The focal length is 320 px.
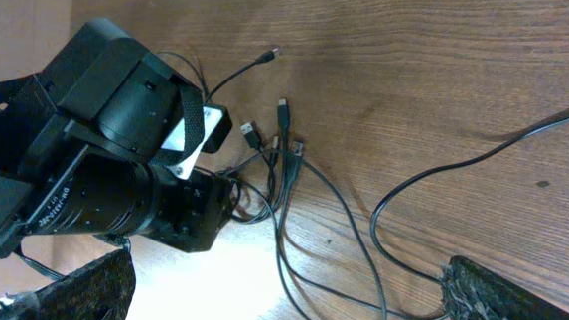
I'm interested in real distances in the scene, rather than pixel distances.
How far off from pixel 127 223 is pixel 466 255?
24.1cm

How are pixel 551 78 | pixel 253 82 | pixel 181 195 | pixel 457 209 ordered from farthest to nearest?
1. pixel 253 82
2. pixel 181 195
3. pixel 457 209
4. pixel 551 78

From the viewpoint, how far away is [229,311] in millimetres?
403

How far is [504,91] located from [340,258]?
0.194 m

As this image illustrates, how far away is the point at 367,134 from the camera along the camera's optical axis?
0.286 m

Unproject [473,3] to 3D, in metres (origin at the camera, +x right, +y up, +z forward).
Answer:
(0.141, 0.117, 0.232)

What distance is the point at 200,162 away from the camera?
0.439 m

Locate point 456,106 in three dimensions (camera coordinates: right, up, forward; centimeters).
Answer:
(13.1, 4.1, 24.0)

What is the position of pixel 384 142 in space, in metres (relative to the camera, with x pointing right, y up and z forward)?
(0.087, 0.015, 0.276)

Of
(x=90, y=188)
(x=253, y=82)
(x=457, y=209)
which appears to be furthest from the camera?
(x=253, y=82)

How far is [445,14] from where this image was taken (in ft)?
0.801

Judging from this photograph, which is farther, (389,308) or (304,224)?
(304,224)

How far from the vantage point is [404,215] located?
0.873 feet

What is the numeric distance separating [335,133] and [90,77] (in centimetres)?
20.8

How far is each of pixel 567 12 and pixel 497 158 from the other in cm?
10.2

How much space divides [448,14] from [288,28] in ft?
0.529

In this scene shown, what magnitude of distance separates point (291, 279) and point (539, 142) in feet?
0.823

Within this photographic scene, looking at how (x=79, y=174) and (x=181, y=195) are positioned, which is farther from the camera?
(x=181, y=195)

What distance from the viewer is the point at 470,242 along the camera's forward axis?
9.26 inches

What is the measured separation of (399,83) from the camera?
0.267 m

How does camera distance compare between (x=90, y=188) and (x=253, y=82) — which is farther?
(x=253, y=82)

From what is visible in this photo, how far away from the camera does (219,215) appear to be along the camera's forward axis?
288 millimetres

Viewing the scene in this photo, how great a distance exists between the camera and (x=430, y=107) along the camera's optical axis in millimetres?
252
